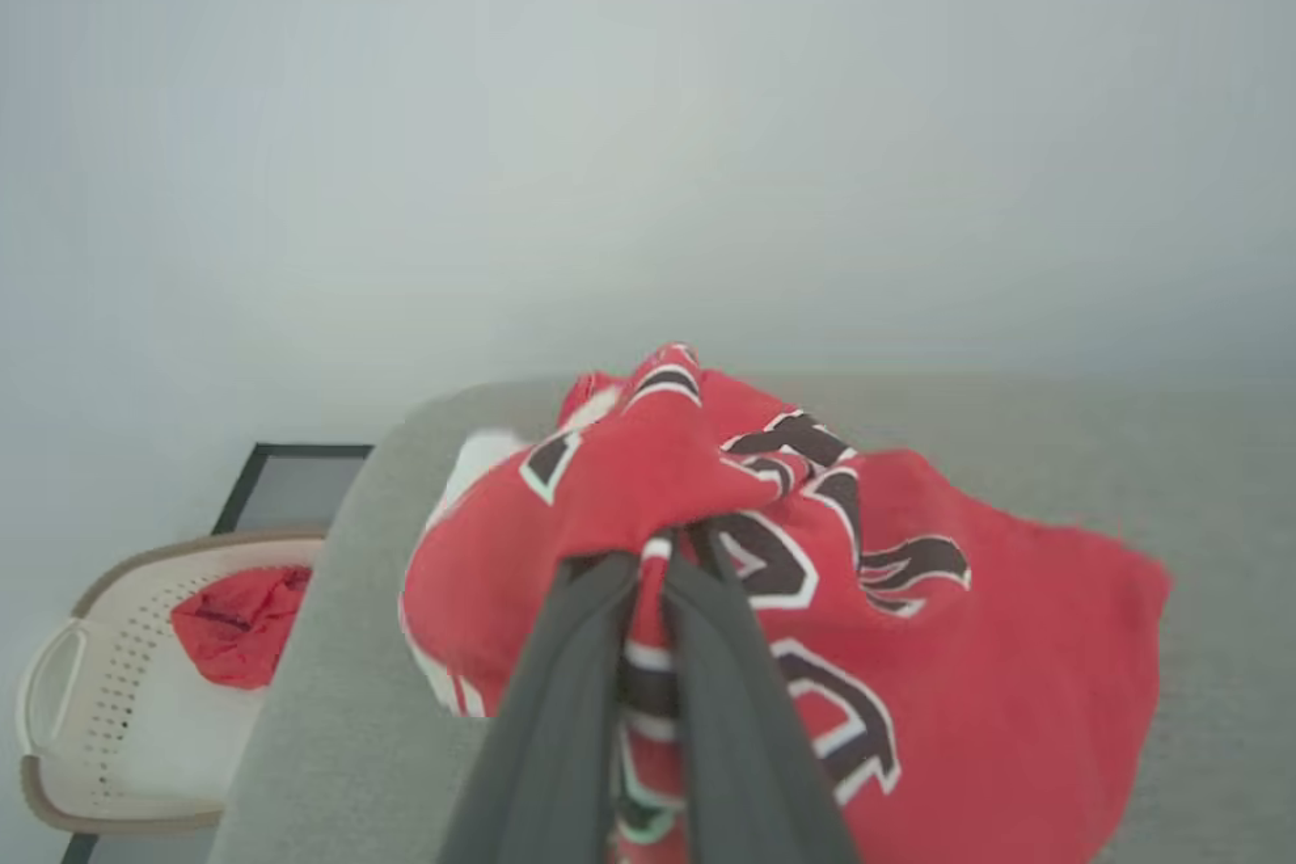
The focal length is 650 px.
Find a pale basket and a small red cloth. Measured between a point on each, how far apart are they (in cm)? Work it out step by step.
Pale basket: pixel (55, 694), depth: about 56.0 cm
Small red cloth: pixel (236, 620), depth: about 57.4 cm
Difference in the image plane: about 18.1 cm
Depth difference = 57.4 - 56.0 = 1.4 cm
Straight-line distance = sqrt(difference in the image plane^2 + depth difference^2) = sqrt(18.1^2 + 1.4^2) = 18.2 cm
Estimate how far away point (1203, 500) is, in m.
0.303
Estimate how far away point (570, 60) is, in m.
0.373
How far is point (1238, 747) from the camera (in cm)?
23.7
